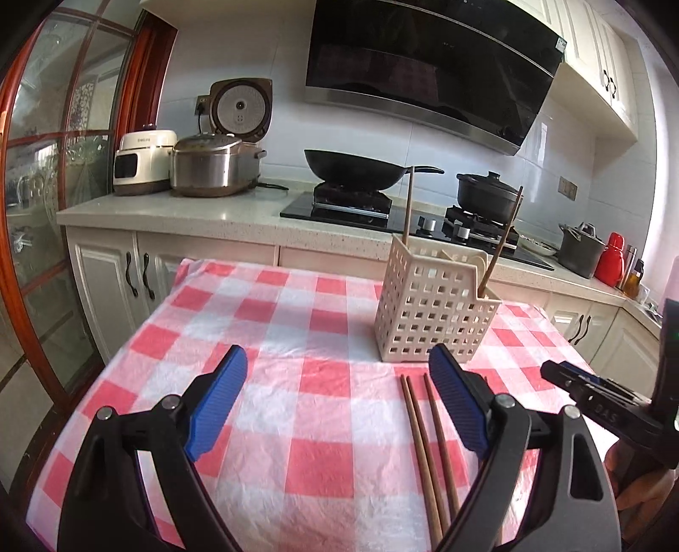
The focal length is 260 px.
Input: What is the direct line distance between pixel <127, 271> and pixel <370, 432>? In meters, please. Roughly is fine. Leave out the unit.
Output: 0.69
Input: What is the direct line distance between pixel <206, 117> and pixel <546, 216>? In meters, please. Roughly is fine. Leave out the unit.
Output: 1.74
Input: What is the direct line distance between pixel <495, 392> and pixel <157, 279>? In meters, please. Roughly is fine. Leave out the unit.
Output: 0.74
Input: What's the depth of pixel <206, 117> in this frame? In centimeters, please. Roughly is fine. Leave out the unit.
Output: 86
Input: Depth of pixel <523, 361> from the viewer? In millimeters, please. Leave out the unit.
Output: 351
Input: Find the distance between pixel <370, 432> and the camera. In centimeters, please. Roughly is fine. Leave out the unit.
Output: 23
